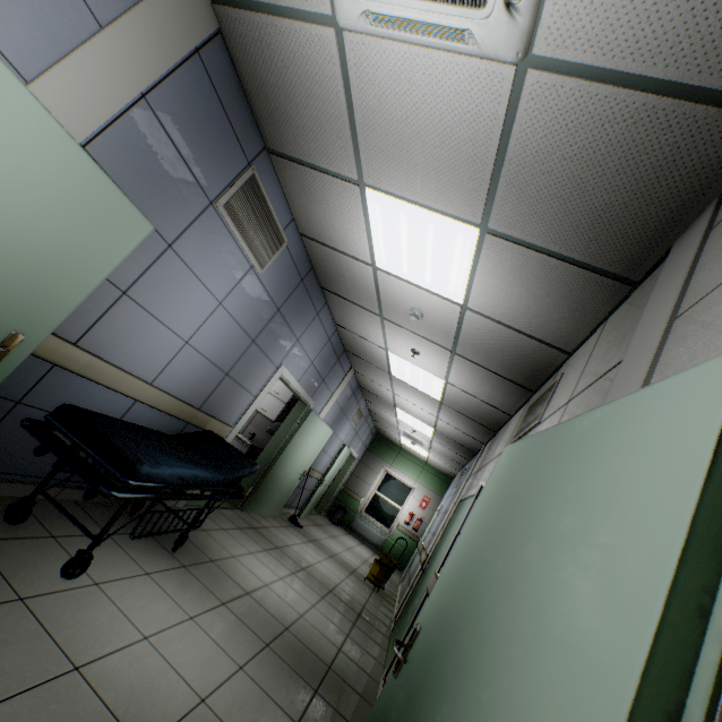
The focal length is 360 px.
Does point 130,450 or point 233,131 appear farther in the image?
point 233,131

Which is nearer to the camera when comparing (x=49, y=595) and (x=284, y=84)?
(x=49, y=595)

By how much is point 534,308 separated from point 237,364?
315 cm

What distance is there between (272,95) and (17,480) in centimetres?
333

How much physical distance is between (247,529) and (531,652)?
542 cm

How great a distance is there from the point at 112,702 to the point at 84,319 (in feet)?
7.17

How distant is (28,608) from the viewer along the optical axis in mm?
1878

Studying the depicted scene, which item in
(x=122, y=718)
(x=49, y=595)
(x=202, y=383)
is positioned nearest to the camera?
(x=122, y=718)

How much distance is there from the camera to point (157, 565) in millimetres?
3006

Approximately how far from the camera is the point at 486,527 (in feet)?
5.06

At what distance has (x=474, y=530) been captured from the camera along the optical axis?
1.68 meters

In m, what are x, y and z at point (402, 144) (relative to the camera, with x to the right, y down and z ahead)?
(0.26, -1.37, 2.28)

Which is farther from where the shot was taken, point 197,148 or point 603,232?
point 197,148

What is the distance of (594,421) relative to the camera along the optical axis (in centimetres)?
112

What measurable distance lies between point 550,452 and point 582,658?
30.6 inches

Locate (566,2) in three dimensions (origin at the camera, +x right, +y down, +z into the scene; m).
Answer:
(0.77, -1.34, 1.35)

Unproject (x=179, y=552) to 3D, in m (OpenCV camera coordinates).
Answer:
(-1.72, 1.82, 3.43)

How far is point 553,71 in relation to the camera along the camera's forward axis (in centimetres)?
156

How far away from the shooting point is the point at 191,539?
3881 mm

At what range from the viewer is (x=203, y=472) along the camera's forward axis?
9.72ft

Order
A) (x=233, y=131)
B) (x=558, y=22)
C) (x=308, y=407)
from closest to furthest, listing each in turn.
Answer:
1. (x=558, y=22)
2. (x=233, y=131)
3. (x=308, y=407)

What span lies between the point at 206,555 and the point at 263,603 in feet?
2.52

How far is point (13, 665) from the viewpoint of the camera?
5.15 feet
